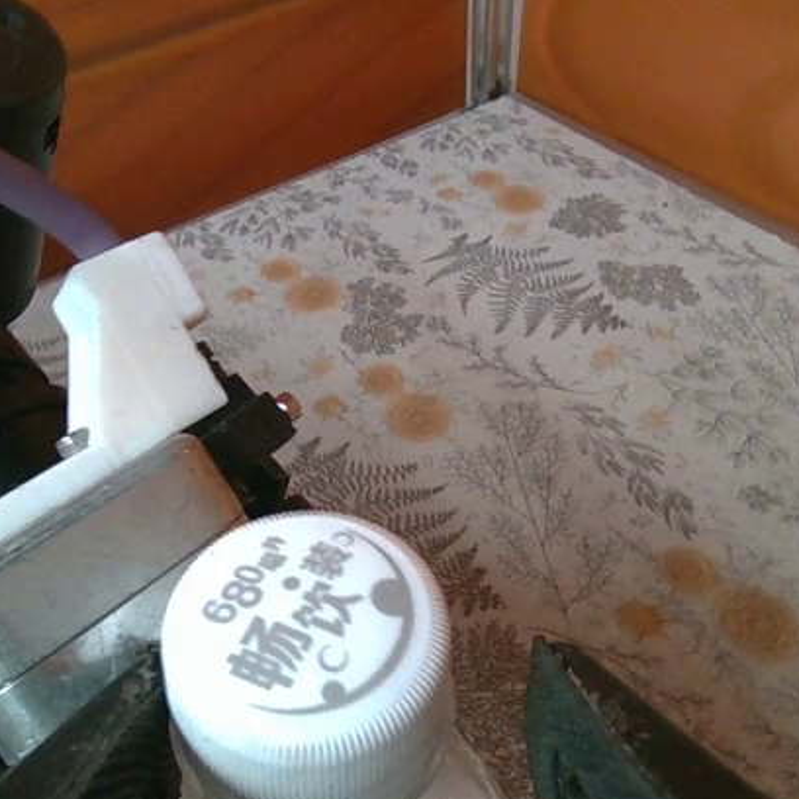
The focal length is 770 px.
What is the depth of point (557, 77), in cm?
73.8
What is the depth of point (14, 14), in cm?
14.8
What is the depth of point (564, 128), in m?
0.69
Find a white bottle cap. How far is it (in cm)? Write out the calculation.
Location: (306, 657)
Endpoints: (164, 680), (448, 666)
Apparent size = √((448 - 164)² + (680 - 666)²) = 284 px
Physical size ≈ 2.8 cm
Depth = focal length × physical size / apparent size = 770 × 2.8 / 284 = 7.6 cm
